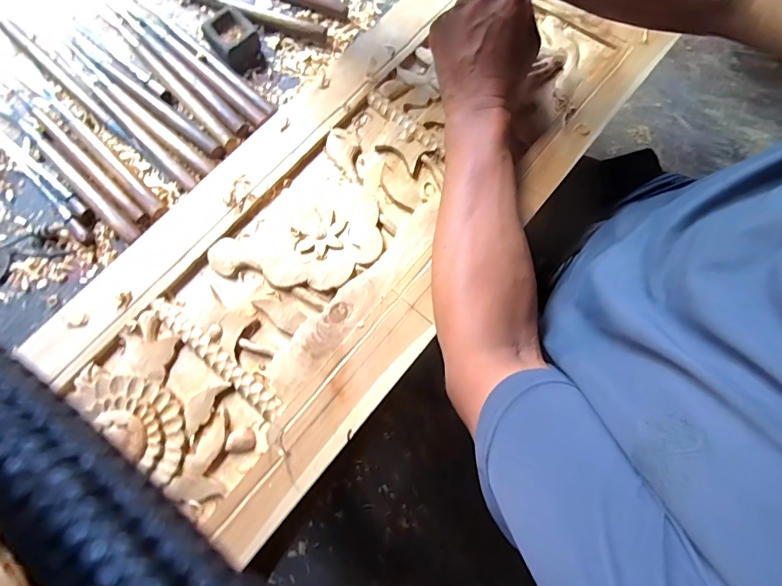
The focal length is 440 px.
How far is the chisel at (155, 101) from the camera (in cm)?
48.4
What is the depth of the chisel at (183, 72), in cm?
49.4
